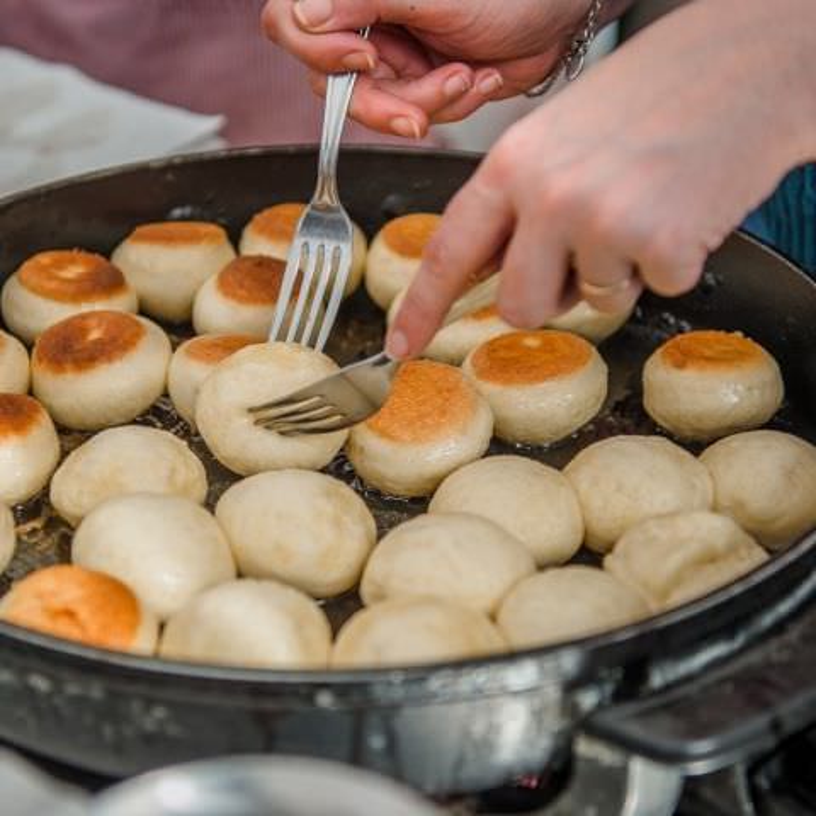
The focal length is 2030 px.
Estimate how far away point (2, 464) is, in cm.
78.4
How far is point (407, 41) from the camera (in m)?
0.907
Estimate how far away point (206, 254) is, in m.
0.909
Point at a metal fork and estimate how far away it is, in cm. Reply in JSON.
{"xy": [320, 237], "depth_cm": 86.3}
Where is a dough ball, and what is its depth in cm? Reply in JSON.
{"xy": [446, 561], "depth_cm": 71.4}
